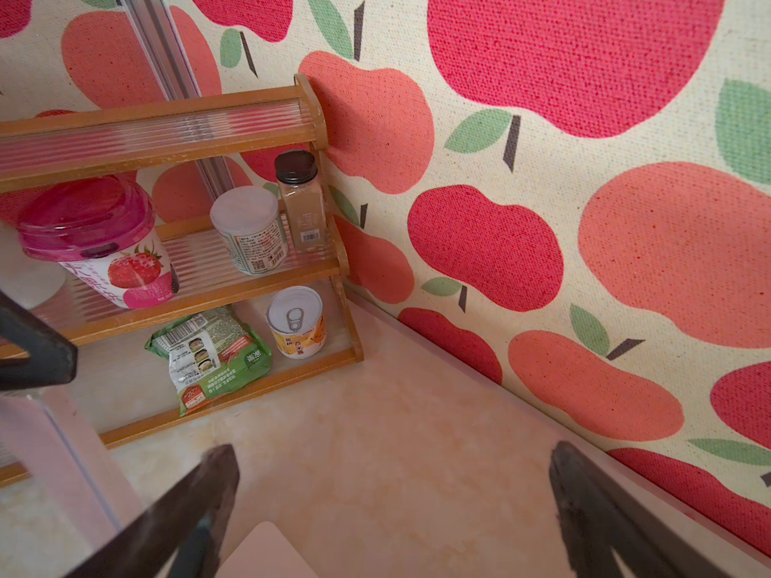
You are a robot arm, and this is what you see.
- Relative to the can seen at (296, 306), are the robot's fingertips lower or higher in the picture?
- lower
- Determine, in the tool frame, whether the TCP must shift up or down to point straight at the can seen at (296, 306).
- down
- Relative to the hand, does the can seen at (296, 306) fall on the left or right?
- left
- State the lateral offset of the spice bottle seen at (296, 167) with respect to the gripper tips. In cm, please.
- 10.1 centimetres left
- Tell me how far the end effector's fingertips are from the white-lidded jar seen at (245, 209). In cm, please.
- approximately 32.1 centimetres
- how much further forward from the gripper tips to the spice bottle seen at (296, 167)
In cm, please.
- approximately 28.9 centimetres
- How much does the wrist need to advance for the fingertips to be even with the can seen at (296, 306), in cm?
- approximately 32.3 centimetres
